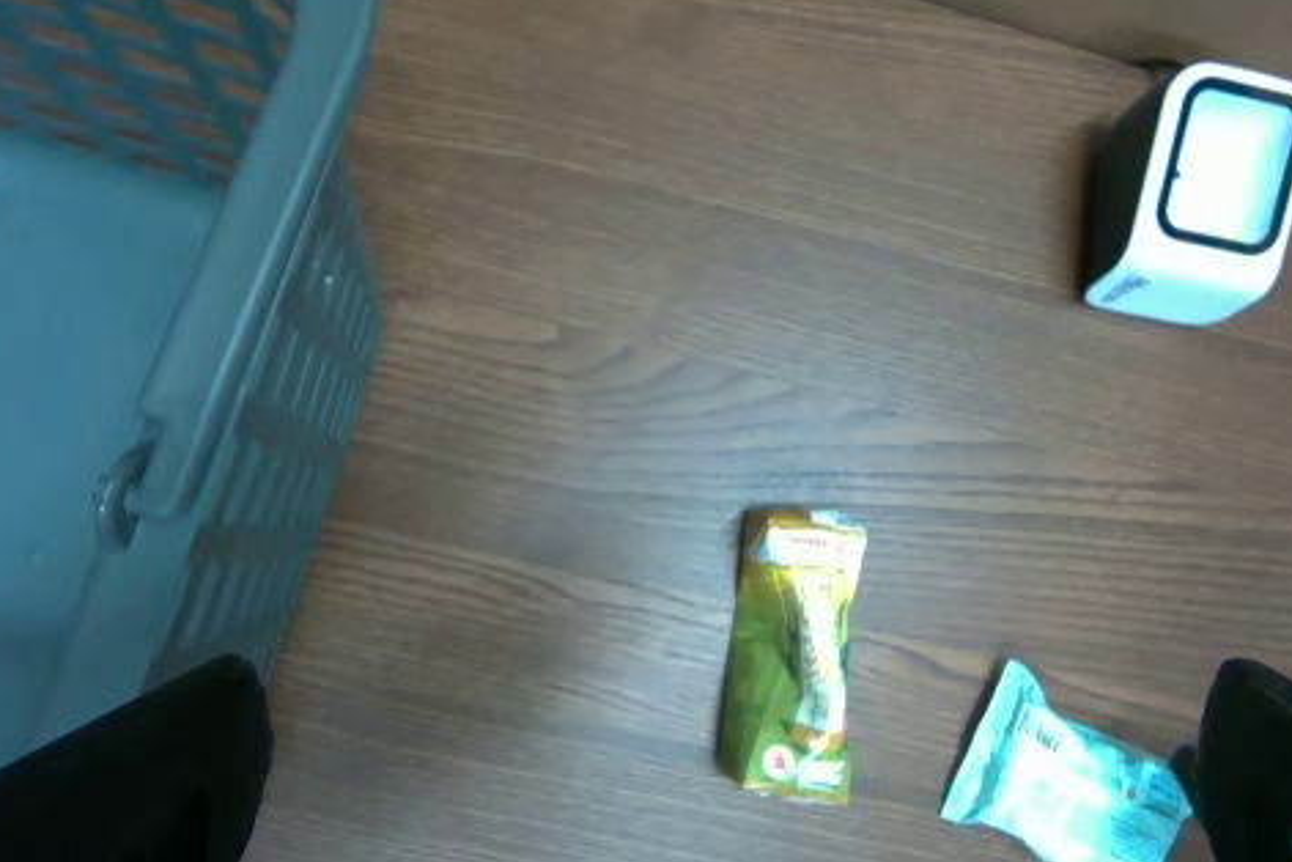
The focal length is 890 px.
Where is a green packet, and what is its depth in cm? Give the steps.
Location: (1079, 791)
Edge pixels: (975, 737), (1178, 829)
Span in the image = sqrt((1178 - 975)^2 + (829 - 737)^2) = 223 px
Physical span: about 11.3 cm
Depth = focal length * physical span / span in the image = 890 * 11.3 / 223 = 45.1 cm
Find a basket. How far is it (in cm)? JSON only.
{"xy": [108, 306], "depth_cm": 42.7}
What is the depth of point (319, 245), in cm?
28.0
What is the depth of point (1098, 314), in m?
0.523
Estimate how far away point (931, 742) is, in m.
0.464
